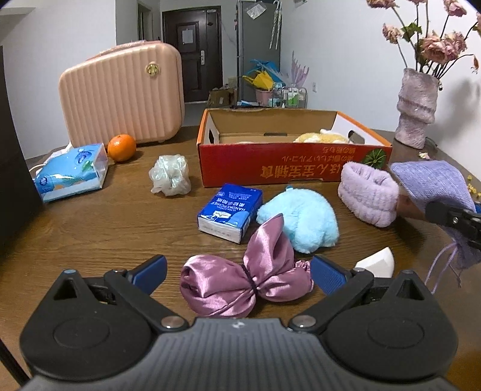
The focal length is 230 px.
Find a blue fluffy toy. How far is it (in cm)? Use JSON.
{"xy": [301, 223], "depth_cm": 22.9}
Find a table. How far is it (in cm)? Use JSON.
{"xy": [105, 226], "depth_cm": 26.8}
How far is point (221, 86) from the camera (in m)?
4.277
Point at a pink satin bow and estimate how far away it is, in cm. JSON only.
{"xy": [240, 286], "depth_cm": 16.1}
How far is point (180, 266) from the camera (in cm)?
22.1
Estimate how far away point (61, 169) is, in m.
0.302
